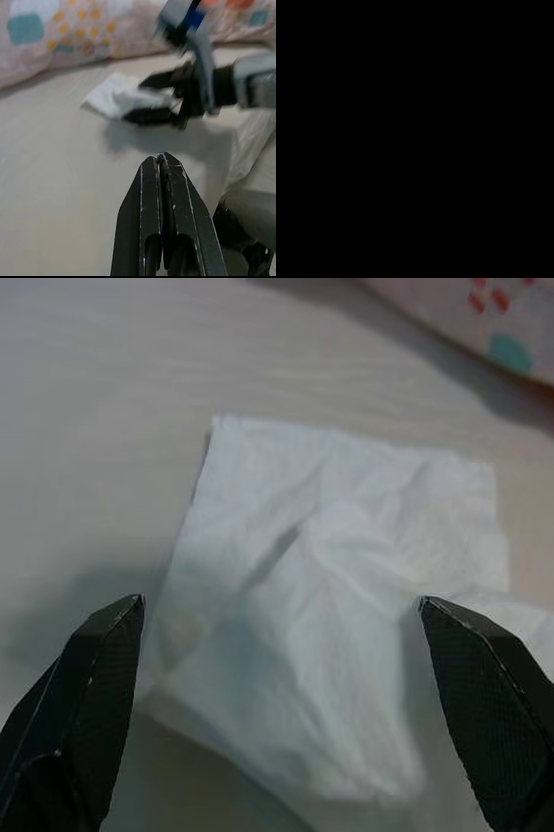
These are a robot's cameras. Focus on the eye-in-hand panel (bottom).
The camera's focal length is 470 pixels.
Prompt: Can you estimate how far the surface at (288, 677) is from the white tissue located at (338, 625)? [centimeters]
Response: 1.8 cm

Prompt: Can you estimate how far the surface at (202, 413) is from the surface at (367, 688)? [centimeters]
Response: 11.7 cm

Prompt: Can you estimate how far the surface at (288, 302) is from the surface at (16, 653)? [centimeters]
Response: 18.0 cm

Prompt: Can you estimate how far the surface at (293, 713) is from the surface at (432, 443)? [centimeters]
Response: 10.8 cm

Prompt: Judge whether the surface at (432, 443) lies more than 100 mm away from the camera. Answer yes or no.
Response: Yes

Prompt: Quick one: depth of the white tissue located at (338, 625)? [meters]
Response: 0.106 m

